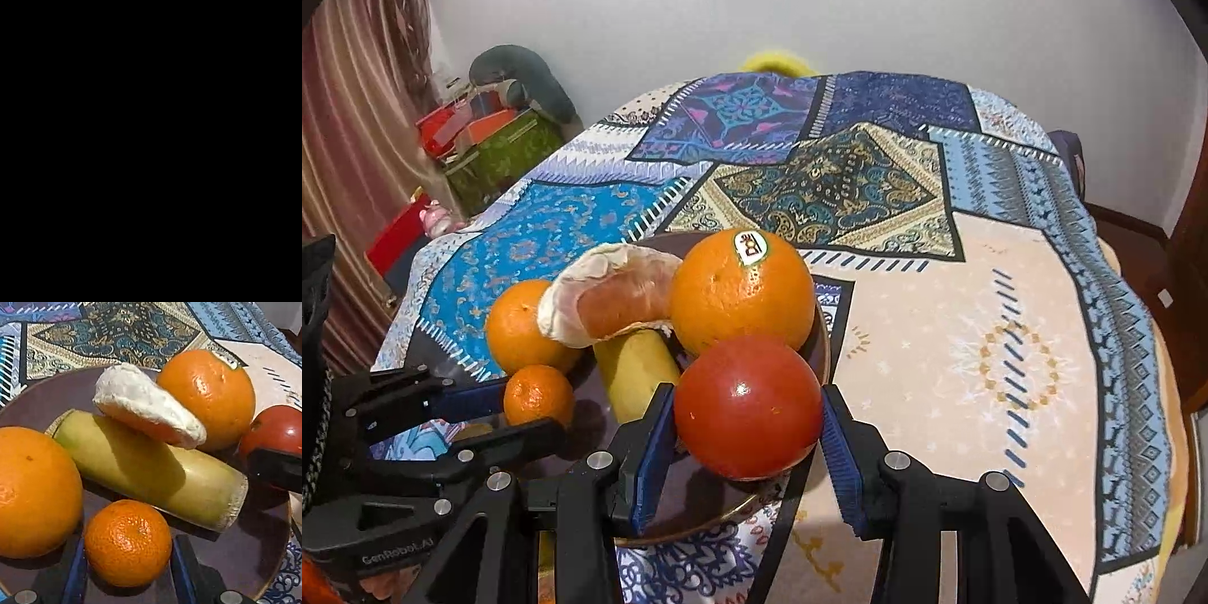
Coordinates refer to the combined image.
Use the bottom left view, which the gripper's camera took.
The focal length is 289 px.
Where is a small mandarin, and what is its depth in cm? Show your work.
Location: (128, 543)
Opposite edges: (83, 543), (172, 543)
Size in pixels = 172 - 83 = 89 px
Actual size ≈ 3.5 cm
Distance from the camera = focal length × actual size / size in pixels = 289 × 3.5 / 89 = 11.4 cm
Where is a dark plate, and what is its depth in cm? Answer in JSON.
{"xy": [251, 557], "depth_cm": 14.8}
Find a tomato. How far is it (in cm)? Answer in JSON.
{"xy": [279, 432], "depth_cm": 14.0}
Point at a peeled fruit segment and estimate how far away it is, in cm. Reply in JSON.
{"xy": [146, 409], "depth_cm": 10.9}
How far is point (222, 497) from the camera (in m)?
0.140
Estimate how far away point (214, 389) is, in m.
0.156
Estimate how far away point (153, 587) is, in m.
0.139
